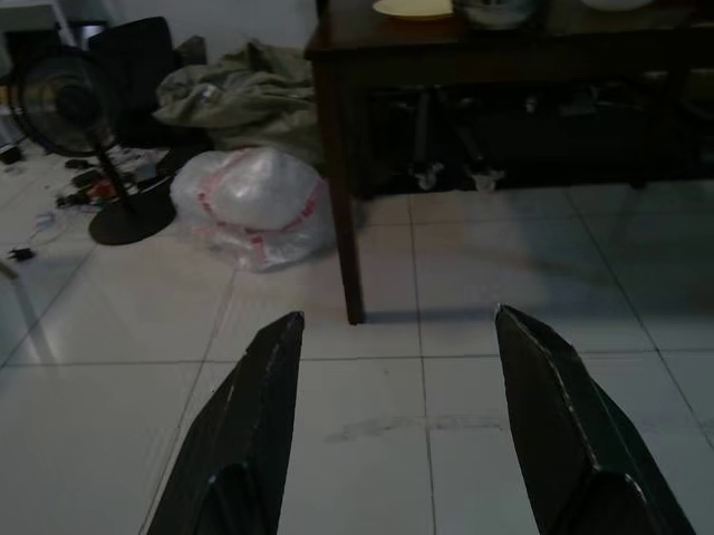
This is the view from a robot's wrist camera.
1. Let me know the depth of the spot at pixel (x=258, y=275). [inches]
Maybe 53.9 inches.
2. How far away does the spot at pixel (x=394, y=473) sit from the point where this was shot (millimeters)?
Roughly 901 millimeters from the viewpoint.
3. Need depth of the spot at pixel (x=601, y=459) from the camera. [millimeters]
I'd estimate 67 millimeters.
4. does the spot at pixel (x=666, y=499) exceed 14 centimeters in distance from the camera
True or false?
false
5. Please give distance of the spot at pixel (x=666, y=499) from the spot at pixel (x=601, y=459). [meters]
About 0.009 meters.
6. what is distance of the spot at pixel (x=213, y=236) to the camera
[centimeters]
Looks like 140.6 centimeters.
